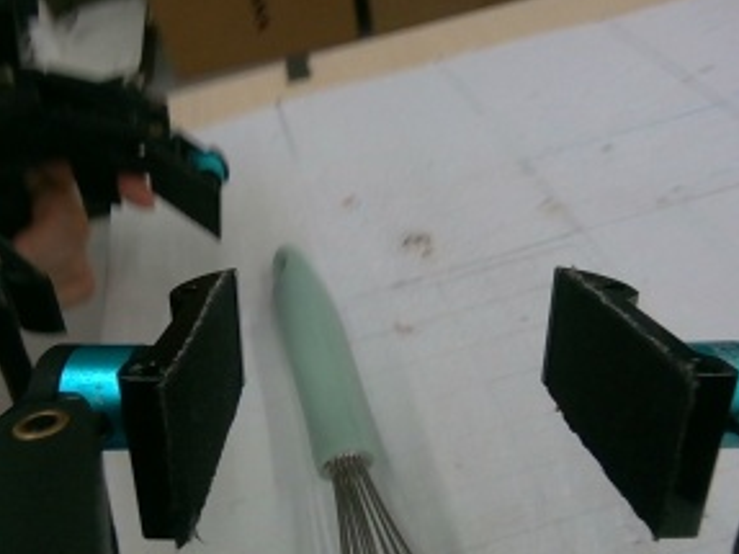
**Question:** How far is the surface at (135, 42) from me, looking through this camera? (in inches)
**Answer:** about 76.6 inches

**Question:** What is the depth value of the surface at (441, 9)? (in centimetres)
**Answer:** about 189.8 centimetres

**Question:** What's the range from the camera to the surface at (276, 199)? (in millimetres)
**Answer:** about 338 millimetres

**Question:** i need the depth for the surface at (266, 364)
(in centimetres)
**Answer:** about 25.6 centimetres

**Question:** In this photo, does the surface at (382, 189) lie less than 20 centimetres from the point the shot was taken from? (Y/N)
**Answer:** N

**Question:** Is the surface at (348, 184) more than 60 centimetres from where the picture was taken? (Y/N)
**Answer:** N

